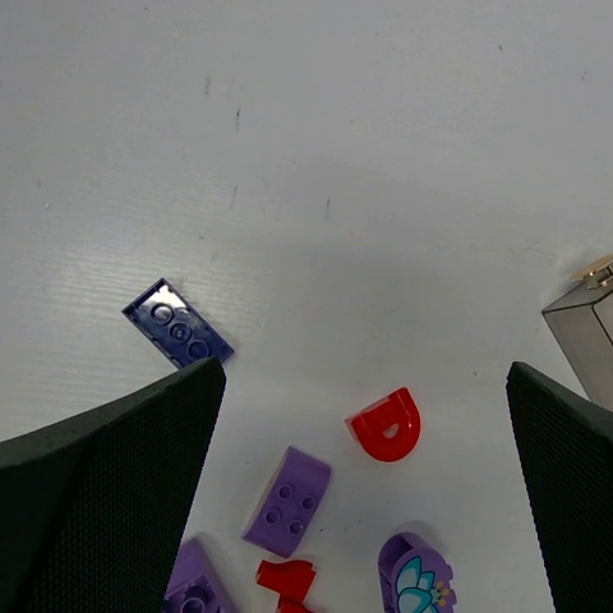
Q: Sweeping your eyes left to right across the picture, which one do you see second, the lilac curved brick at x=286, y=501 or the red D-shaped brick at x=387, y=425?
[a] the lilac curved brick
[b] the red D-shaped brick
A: b
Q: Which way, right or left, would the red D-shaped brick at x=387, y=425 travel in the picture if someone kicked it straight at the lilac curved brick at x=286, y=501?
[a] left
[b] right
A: a
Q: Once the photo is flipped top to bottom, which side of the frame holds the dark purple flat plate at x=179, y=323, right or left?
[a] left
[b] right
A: a
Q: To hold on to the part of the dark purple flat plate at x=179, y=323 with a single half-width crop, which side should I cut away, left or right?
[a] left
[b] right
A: b
